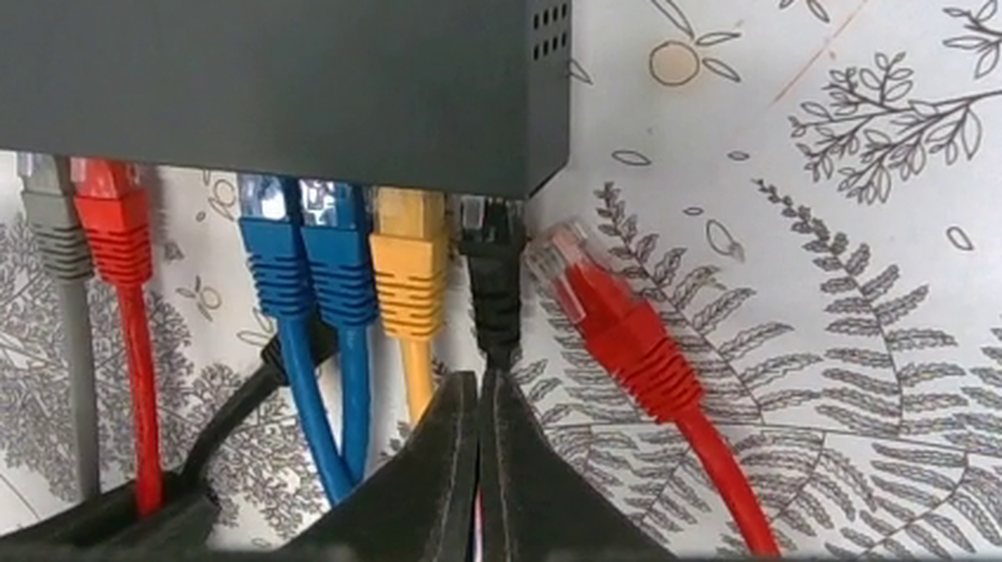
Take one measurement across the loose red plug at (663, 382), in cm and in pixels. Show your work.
Real span ≈ 6.0 cm
Edge pixels: (565, 260), (759, 501)
Span in pixels = √((759 − 565)² + (501 − 260)²) = 309 px
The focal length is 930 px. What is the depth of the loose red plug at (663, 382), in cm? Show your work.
Depth = focal length × real span ÷ span in pixels = 930 × 6.0 ÷ 309 = 18.1 cm
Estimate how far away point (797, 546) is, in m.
0.190
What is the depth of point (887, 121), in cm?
15.4
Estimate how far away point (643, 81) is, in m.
0.166
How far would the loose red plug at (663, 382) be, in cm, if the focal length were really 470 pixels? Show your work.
Depth = focal length × real span ÷ span in pixels = 470 × 6.0 ÷ 309 = 9.1 cm
